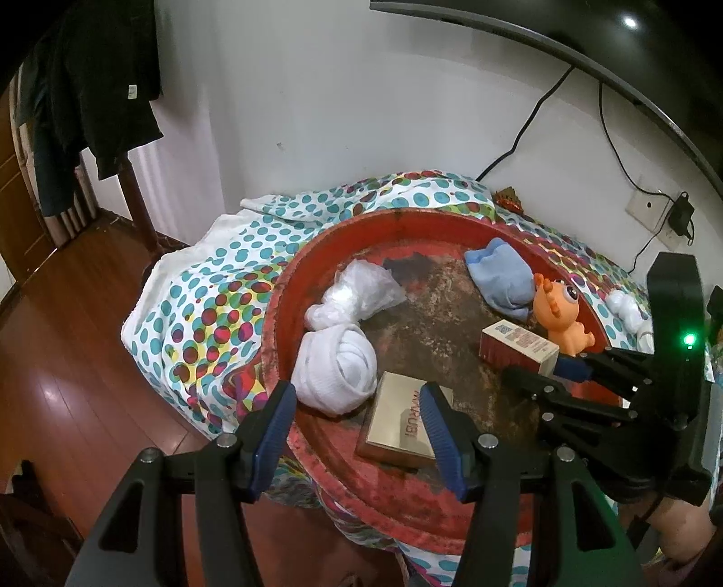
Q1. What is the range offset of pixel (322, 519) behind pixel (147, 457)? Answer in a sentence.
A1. Behind pixel (147, 457), at a greater camera distance, sits pixel (322, 519), by 53.6 cm.

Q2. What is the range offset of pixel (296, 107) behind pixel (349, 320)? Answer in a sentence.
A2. Behind pixel (349, 320), at a greater camera distance, sits pixel (296, 107), by 26.8 cm.

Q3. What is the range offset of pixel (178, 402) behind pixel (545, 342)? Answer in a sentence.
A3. Behind pixel (545, 342), at a greater camera distance, sits pixel (178, 402), by 15.9 cm.

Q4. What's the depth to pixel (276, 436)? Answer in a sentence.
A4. Pixel (276, 436) is at a depth of 8.7 cm.

